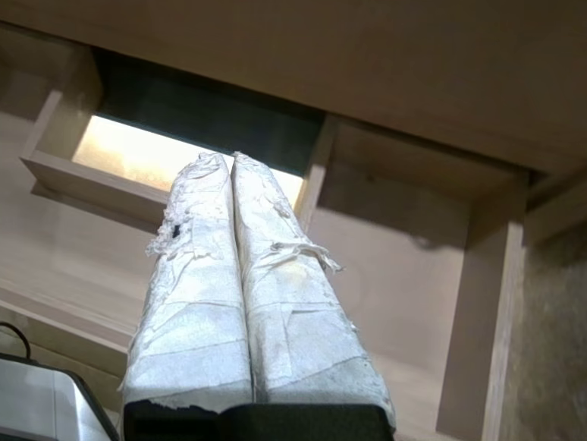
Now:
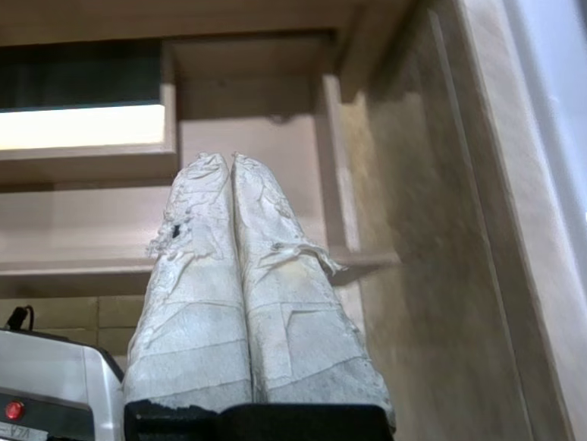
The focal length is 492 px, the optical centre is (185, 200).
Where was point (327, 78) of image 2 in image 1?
[512, 226]
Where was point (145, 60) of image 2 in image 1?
[290, 119]
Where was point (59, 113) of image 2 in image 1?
[179, 145]
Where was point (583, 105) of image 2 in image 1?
out of view
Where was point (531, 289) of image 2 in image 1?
out of view
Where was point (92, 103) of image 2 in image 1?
[217, 147]
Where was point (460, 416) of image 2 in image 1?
out of view
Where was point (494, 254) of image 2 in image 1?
out of view
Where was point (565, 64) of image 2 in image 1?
out of view
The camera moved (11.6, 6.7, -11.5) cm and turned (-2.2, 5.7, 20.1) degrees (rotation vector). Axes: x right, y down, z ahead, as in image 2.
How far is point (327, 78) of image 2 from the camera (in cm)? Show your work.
Same point in image 1: (512, 226)
Lens distortion: small
Without the rotation = (512, 226) rotated by (2.2, -5.7, -20.1) degrees = (434, 107)
Parallax in x = 434 - 327 = 107 px
Pixels from centre = 434 - 185 = 249 px
Depth = (focal length × move right - pixels from centre × move ahead) / parallax = (492 × 11.6 - 249 × (-11.5)) / 107 = (5707.2 - (-2863.5)) / 107 = 8570.7 / 107 = 80.1 cm
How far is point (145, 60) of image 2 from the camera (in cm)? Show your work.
Same point in image 1: (290, 119)
Lens distortion: small
Without the rotation = (290, 119) rotated by (2.2, -5.7, -20.1) degrees = (204, 78)
Parallax in x = 204 - 145 = 59 px
Pixels from centre = 204 - 185 = 19 px
Depth = (focal length × move right - pixels from centre × move ahead) / parallax = (492 × 11.6 - 19 × (-11.5)) / 59 = (5707.2 - (-218.5)) / 59 = 5925.7 / 59 = 100.4 cm
